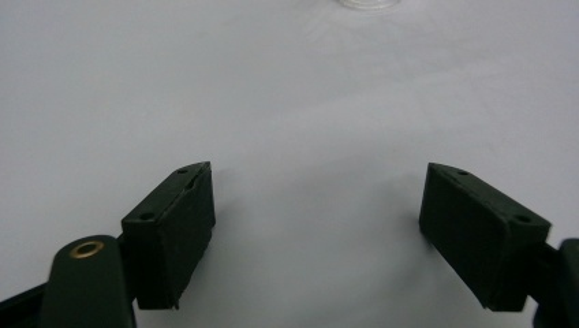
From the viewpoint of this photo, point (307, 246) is 11 cm away.
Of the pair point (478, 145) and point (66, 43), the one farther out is point (66, 43).
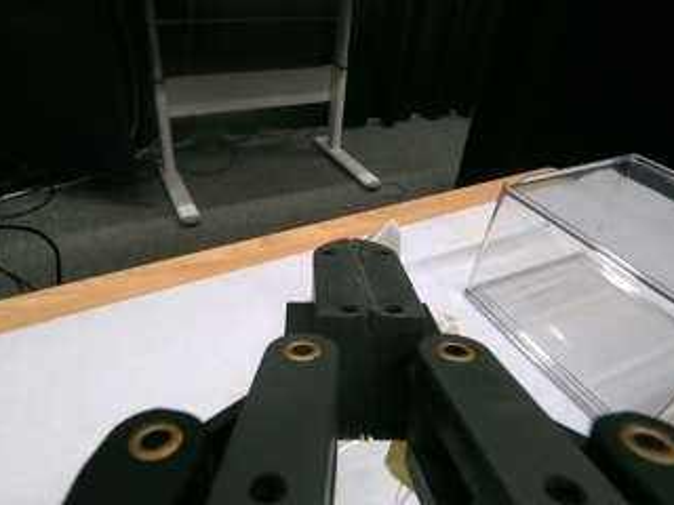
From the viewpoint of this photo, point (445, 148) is 224 cm away.
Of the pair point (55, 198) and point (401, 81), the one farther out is point (401, 81).
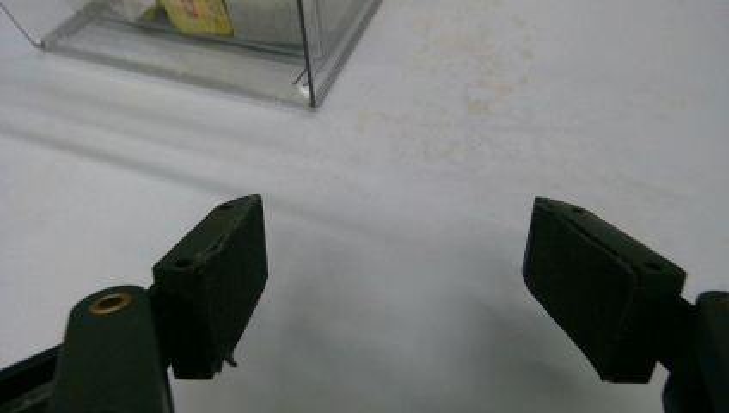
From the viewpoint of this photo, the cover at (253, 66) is 18 cm away.
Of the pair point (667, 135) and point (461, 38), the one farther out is point (461, 38).
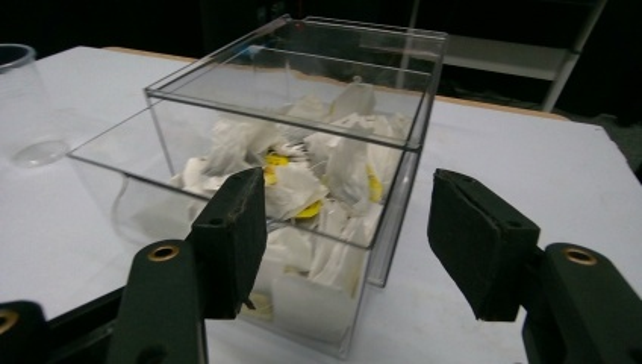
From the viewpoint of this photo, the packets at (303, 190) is 18 cm away.
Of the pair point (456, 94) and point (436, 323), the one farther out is point (456, 94).
